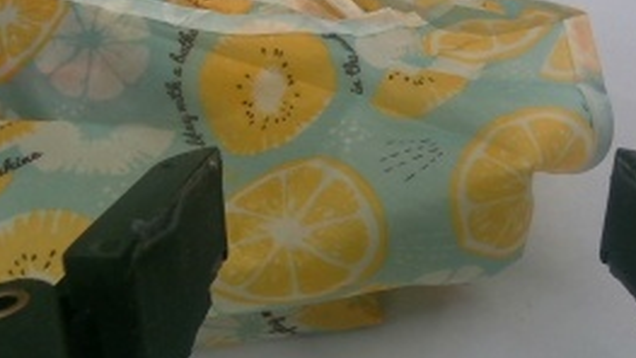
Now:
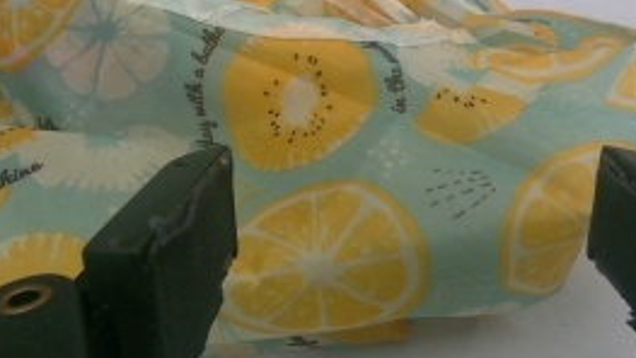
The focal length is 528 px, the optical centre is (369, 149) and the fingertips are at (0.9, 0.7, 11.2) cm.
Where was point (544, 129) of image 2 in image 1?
[486, 100]
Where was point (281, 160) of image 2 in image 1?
[256, 145]
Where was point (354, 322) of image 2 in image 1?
[324, 289]
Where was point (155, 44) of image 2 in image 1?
[137, 49]
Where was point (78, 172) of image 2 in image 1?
[75, 159]
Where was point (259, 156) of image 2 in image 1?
[237, 142]
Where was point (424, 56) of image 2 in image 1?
[380, 44]
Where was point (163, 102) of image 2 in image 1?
[147, 100]
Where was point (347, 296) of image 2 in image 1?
[314, 258]
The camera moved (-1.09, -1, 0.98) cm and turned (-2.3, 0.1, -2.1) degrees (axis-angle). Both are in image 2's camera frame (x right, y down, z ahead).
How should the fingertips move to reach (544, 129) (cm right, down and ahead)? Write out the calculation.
In image 1: (486, 100)
Lens distortion: small
Without the rotation = (486, 100) rotated by (2.3, -0.1, 2.1) degrees = (488, 83)
Shift in x = 488 - 544 = -56 px
Pixels from centre = 488 - 369 = 119 px
Depth = (focal length * move right - pixels from centre * move ahead) / shift = (528 * (-1.09) - 119 * 0.98) / (-56) = (-575.52 - 116.62) / (-56) = -692.14 / (-56) = 12.4 cm
Right of the camera = (x - centre x) * depth / focal length = (544 - 369) * 12.4 / 528 = 4.1 cm
Down from the camera = (y - centre y) * depth / focal length = (129 - 149) * 12.4 / 528 = -0.5 cm
Offset = (right, down, depth) - fingertips = (4.1, -0.5, 12.4) - (0.9, 0.7, 11.2) = (3.2, -1.2, 1.2) cm
Between the fingers? maybe
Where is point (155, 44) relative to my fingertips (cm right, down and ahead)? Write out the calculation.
In image 1: (137, 49)
Lens distortion: small
Without the rotation = (137, 49) rotated by (2.3, -0.1, 2.1) degrees = (138, 18)
Shift in y = 18 - 44 = -26 px
Pixels from centre = 18 - 149 = -131 px
Depth = (focal length * move down - pixels from centre * move ahead) / shift = (528 * (-1) - (-131) * 0.98) / (-26) = (-528 - (-128.38)) / (-26) = -399.62 / (-26) = 15.4 cm
Right of the camera = (x - centre x) * depth / focal length = (155 - 369) * 15.4 / 528 = -6.2 cm
Down from the camera = (y - centre y) * depth / focal length = (44 - 149) * 15.4 / 528 = -3.1 cm
Offset = (right, down, depth) - fingertips = (-6.2, -3.1, 15.4) - (0.9, 0.7, 11.2) = (-7.1, -3.8, 4.2) cm
Between the fingers? no
